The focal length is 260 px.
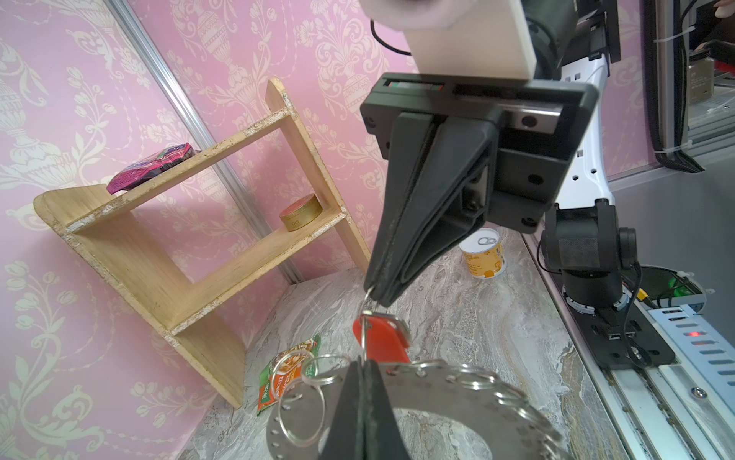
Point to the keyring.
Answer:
(437,392)

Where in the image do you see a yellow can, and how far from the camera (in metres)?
[483,257], 0.489 metres

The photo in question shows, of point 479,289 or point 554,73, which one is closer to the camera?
point 554,73

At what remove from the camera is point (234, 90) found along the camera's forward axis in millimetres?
689

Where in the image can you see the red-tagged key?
(382,338)

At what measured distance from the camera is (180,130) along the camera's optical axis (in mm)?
716

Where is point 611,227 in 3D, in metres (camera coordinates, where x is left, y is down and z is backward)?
(-0.275, 0.002, -0.286)

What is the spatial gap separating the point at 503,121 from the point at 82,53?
87.3 centimetres

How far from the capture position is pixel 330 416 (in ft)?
0.362

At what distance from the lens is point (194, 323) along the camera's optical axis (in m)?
0.545

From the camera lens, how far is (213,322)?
24.55 inches

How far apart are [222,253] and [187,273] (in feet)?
0.360

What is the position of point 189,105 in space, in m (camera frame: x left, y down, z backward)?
(0.494, -0.317, -0.728)

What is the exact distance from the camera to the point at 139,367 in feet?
1.695

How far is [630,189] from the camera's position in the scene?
515mm

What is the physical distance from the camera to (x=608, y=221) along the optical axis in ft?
0.946

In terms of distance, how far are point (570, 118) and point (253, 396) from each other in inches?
26.00

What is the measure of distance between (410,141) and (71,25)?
2.868ft

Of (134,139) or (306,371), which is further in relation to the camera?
(134,139)

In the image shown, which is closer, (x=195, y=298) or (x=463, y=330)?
(x=463, y=330)
